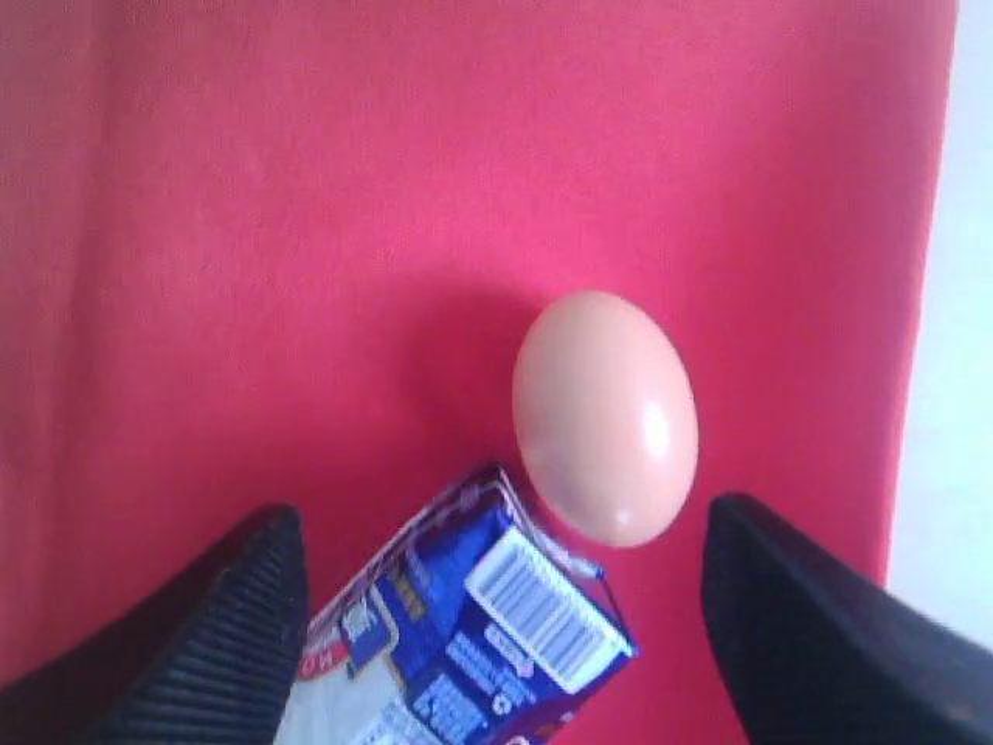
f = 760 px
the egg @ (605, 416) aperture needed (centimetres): 4.0
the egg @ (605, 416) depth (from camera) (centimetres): 15.8
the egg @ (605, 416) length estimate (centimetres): 5.8
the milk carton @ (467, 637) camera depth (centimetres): 15.3
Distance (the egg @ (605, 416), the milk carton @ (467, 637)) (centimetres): 5.2
